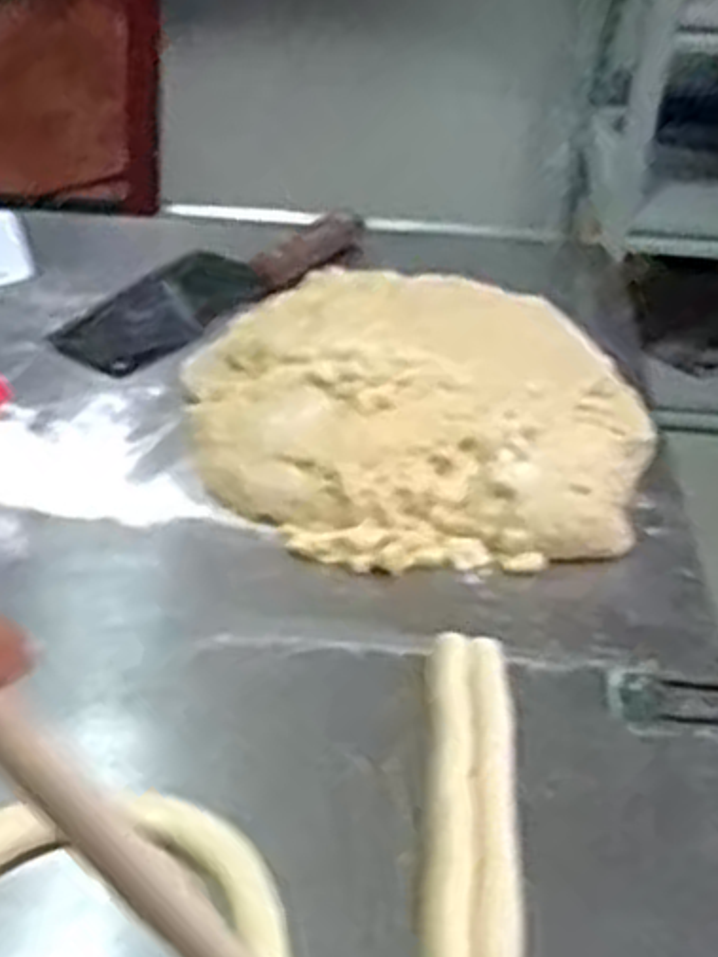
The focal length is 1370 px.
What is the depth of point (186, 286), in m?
1.004
